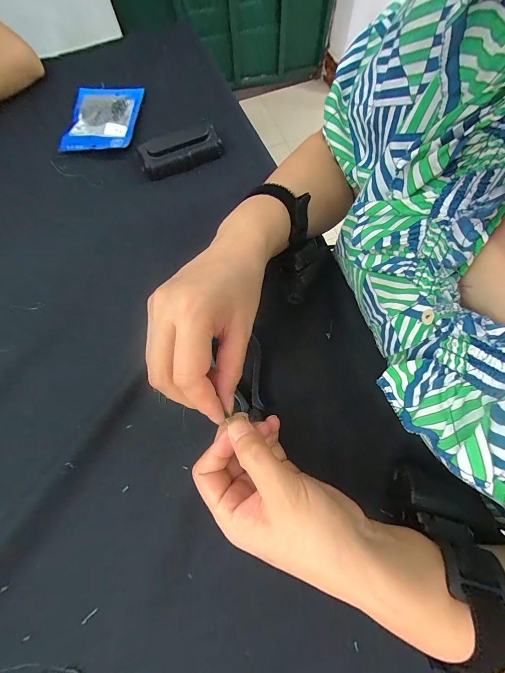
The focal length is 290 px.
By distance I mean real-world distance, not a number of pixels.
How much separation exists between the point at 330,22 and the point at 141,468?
2.01 meters

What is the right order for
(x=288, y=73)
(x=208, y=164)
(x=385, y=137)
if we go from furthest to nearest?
(x=288, y=73)
(x=208, y=164)
(x=385, y=137)

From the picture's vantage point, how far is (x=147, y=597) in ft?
0.79

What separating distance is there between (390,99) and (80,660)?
0.47 meters

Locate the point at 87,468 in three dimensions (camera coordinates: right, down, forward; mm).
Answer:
(-150, 120, 265)

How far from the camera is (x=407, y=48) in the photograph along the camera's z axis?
0.18 metres

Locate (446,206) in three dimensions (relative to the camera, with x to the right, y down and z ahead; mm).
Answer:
(110, -73, 166)

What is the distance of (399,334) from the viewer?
21.9 centimetres

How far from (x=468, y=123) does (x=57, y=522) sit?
40.4 centimetres

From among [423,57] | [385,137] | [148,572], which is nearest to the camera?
[423,57]

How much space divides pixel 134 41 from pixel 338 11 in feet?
4.40

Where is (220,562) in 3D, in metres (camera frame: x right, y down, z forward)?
(-0.027, 0.188, 0.245)

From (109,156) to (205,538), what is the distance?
1.553 feet

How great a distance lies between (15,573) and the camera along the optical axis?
24.3 cm

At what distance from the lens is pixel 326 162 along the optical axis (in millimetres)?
305

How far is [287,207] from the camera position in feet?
0.81

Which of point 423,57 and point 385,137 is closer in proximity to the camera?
point 423,57

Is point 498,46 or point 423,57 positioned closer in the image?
point 498,46

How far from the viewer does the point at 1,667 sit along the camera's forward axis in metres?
0.23

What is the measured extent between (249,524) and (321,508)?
45 millimetres

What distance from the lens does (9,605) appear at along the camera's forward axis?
0.24 meters

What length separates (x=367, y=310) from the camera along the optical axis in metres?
0.25
